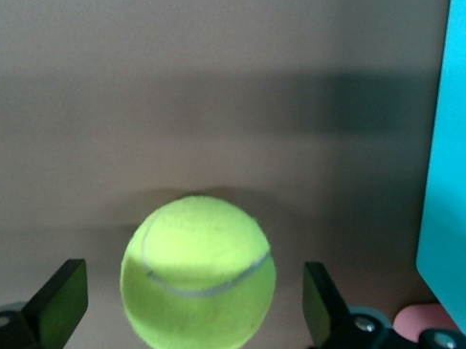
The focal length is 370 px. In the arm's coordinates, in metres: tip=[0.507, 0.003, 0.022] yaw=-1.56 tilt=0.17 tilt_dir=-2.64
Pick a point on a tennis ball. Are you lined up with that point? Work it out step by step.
Tennis ball: pixel (197, 271)
Spot straight below the gripper: (198, 271)
Offset right in the image ≈ -0.001 m
Offset up in the image ≈ 0.006 m
Image right, in the arm's axes = (cos(yaw), sin(yaw)) = (cos(-1.56), sin(-1.56)) = (0.011, -1.000)
Image up, in the arm's axes = (-sin(yaw), cos(yaw)) = (1.000, 0.011)
Move = offset right × image right + offset up × image up = -0.001 × (0.011, -1.000) + 0.006 × (1.000, 0.011) = (0.006, 0.001) m
Goal = tip + move = (0.507, 0.003) + (0.006, 0.001) = (0.513, 0.004) m
Distance to move = √(0.006² + 0.001²) = 0.006 m
Lined up (within 0.02 m)? 0.006 < 0.02, so yes
